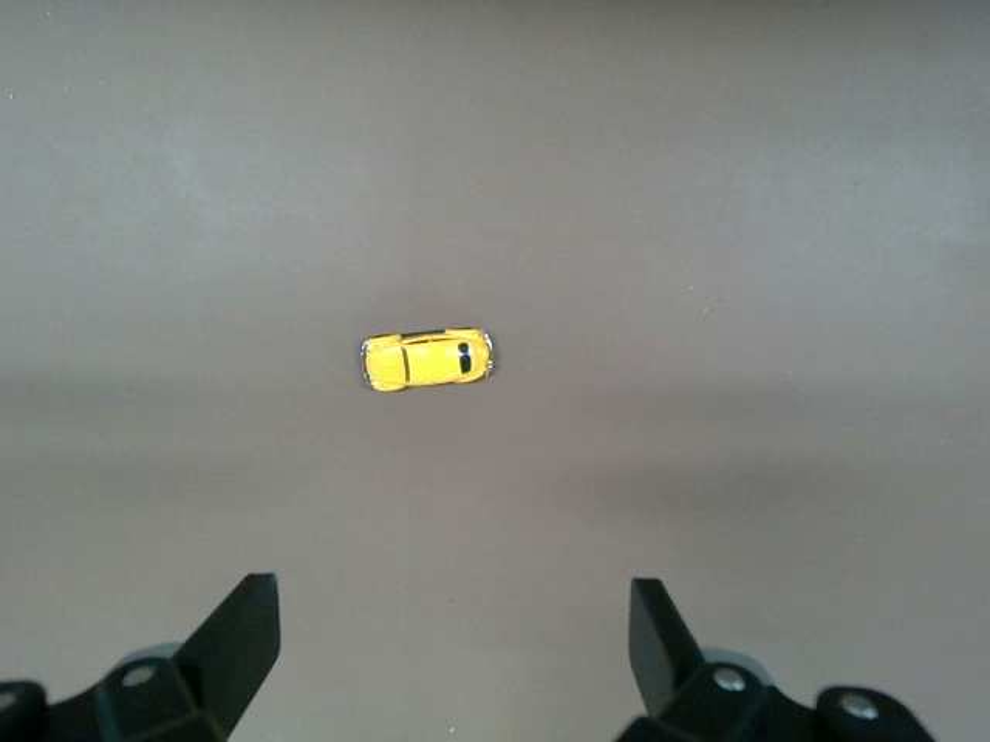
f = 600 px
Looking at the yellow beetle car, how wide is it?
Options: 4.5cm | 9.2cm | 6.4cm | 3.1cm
4.5cm

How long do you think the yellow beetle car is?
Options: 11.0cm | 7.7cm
11.0cm

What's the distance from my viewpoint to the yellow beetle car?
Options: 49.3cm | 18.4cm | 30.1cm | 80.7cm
49.3cm

